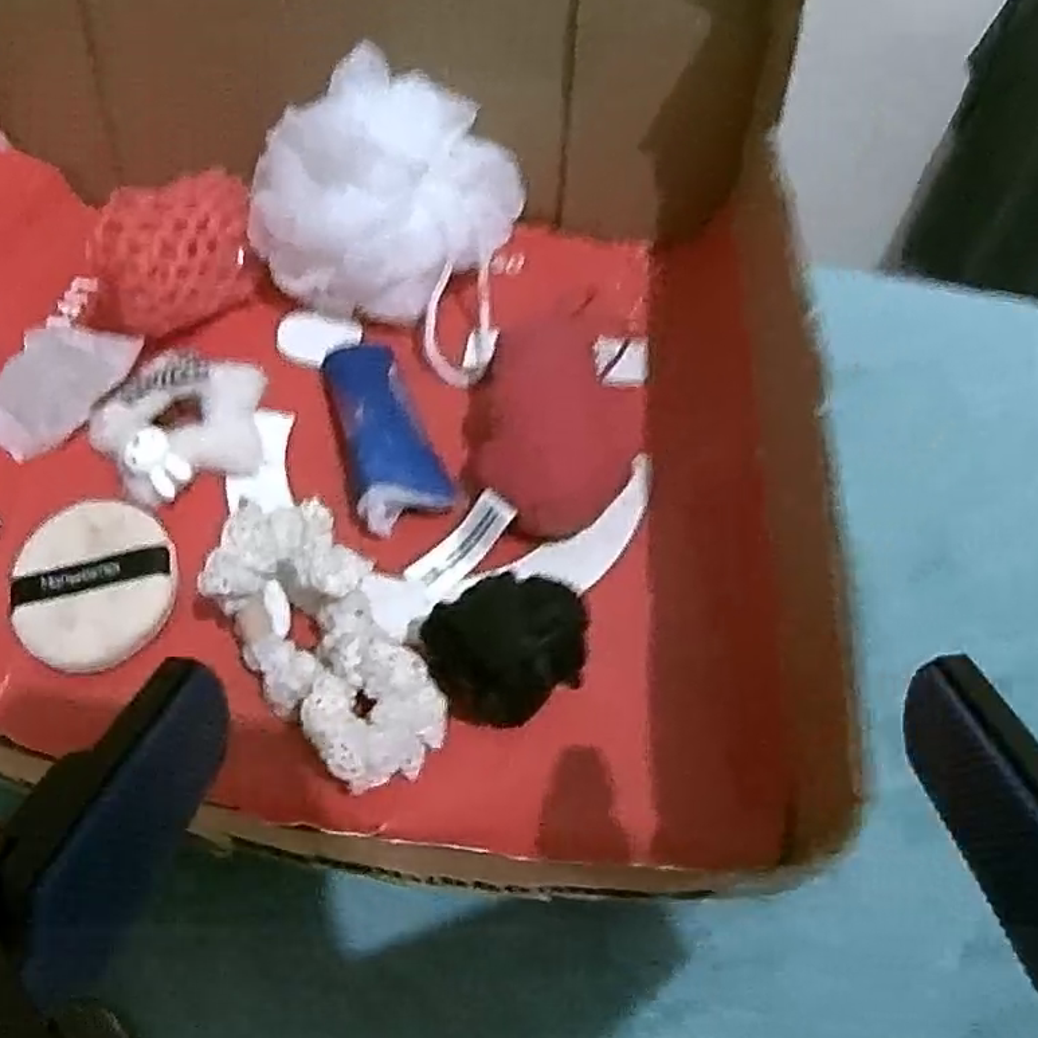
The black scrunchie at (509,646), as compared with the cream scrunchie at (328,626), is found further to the right in the image.
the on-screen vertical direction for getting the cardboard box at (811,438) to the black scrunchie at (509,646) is down
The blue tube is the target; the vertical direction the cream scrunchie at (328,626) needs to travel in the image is up.
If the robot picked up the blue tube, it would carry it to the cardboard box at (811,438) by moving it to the right in the frame.
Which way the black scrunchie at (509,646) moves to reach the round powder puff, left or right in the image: left.
